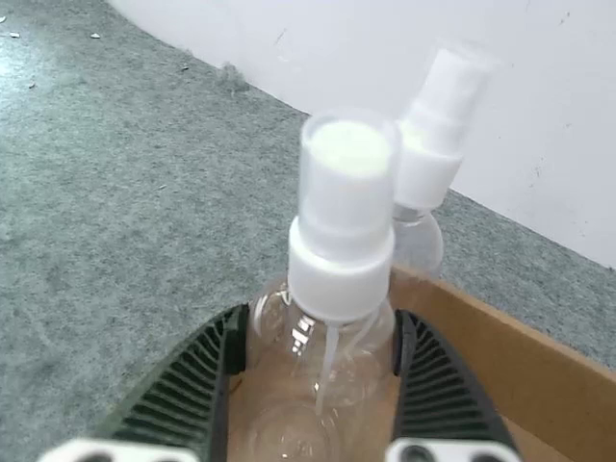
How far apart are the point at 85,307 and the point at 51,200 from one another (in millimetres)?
85

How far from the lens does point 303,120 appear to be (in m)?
0.372

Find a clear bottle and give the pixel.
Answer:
(340,250)

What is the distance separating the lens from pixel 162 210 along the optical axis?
0.262m

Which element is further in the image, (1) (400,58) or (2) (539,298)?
(1) (400,58)

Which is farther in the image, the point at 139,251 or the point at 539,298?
the point at 539,298

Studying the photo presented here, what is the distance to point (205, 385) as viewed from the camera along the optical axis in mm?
88

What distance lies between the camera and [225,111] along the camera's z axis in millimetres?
364

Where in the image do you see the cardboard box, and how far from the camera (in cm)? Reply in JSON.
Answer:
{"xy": [500, 361], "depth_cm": 18.5}

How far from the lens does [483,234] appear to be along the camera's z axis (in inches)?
11.87

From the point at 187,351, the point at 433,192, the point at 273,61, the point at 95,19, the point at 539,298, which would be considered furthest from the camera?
the point at 95,19

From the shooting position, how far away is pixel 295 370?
10.6 centimetres

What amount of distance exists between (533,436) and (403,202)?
143mm

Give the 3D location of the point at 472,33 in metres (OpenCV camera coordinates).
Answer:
(0.098, -0.126, 0.275)

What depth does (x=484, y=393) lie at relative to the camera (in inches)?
3.56

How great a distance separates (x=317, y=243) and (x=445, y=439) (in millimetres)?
42

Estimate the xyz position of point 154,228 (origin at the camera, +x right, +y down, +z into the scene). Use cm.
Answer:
(-9.4, -0.2, 25.0)

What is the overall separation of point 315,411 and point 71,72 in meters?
0.370

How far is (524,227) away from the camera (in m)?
0.315
